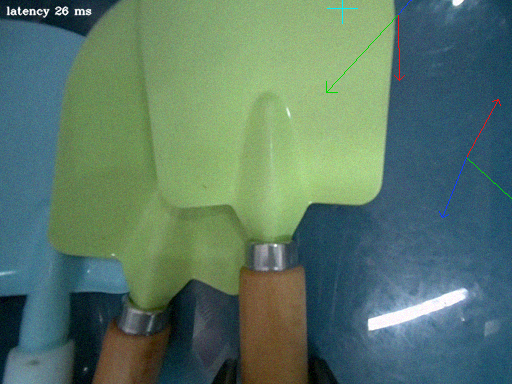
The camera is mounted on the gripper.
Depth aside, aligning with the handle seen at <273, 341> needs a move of 0cm left and 2cm up.
